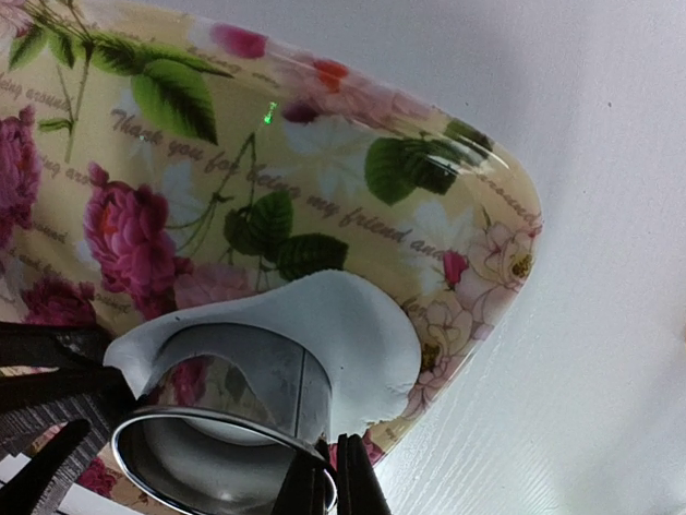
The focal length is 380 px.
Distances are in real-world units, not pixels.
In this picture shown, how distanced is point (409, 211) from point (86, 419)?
9.7cm

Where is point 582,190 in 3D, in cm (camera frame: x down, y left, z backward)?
(-1.7, -6.2, -8.3)

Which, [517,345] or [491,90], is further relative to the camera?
[517,345]

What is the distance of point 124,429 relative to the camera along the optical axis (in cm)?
8.0

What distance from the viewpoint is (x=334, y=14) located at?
0.220 feet

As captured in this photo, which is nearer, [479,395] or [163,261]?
[163,261]

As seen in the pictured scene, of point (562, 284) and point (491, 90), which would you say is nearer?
point (491, 90)

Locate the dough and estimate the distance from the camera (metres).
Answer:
(345, 324), 0.096 metres

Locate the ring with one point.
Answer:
(274, 390)

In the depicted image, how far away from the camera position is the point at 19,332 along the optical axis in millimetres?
77

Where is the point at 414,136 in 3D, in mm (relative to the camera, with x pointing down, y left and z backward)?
(-24, -14, -70)

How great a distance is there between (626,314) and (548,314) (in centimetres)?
3.4

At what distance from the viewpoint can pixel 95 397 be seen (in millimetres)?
74

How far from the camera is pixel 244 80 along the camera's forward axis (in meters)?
0.071

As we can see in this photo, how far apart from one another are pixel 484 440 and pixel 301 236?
0.357 ft

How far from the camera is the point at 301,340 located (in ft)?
0.320

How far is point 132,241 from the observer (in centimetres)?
8.8

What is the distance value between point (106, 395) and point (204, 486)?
1.66 inches

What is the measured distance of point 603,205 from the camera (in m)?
0.085
